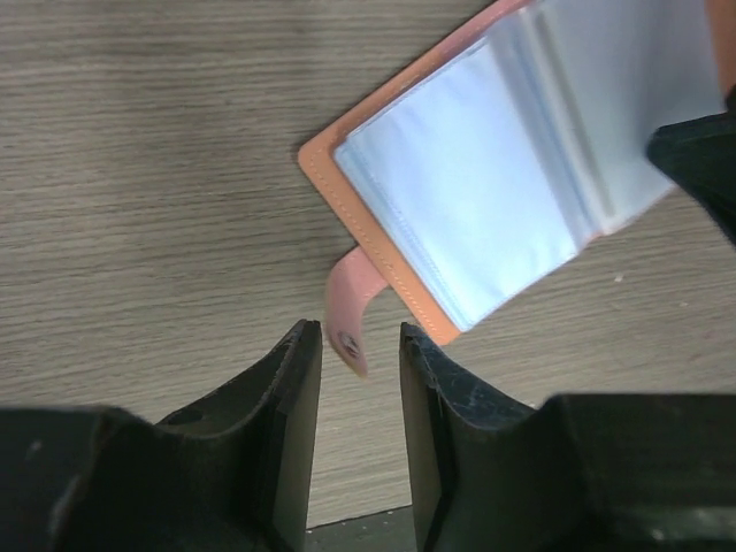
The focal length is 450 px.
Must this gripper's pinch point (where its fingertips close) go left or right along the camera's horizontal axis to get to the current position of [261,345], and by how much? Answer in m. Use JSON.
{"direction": "left", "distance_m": 0.040}

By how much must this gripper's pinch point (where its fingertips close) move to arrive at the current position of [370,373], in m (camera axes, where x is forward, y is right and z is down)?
(0.052, 0.004, 0.024)

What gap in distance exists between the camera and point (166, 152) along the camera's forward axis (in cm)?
14.2

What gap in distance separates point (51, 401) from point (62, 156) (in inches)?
3.77

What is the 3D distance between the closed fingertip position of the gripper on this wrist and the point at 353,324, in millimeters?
29

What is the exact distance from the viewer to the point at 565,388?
9.28 inches

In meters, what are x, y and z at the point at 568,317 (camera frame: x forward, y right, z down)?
(0.214, 0.095, 0.019)

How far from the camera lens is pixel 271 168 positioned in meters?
0.15

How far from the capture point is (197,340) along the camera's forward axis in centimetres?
17.4

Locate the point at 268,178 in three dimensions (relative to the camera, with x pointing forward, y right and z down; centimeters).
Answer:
(15.3, -3.4, -3.4)

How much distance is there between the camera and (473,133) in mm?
157

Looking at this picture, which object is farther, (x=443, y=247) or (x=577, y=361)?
(x=577, y=361)

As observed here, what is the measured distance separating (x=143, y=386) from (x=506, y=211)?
15.8 cm

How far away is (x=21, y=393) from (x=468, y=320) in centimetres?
17.4

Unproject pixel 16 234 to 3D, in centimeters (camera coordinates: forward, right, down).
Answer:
(14.3, -11.3, -1.4)

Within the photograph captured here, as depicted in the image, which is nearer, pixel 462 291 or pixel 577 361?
pixel 462 291

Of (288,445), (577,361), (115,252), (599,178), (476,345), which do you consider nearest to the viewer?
(288,445)

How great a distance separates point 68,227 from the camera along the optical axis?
0.477 ft

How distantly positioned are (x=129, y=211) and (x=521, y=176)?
0.14m

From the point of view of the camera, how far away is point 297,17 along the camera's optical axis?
134 millimetres

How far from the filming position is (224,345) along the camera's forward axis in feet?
0.58

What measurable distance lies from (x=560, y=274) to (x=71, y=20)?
0.20m

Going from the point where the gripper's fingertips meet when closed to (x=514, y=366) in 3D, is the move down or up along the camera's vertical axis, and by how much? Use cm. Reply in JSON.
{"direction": "down", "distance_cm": 2.5}

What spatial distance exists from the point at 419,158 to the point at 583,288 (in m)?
0.11

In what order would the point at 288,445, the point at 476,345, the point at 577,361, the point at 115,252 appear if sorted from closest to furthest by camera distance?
the point at 288,445
the point at 115,252
the point at 476,345
the point at 577,361

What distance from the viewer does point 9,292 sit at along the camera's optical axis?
15.0 centimetres
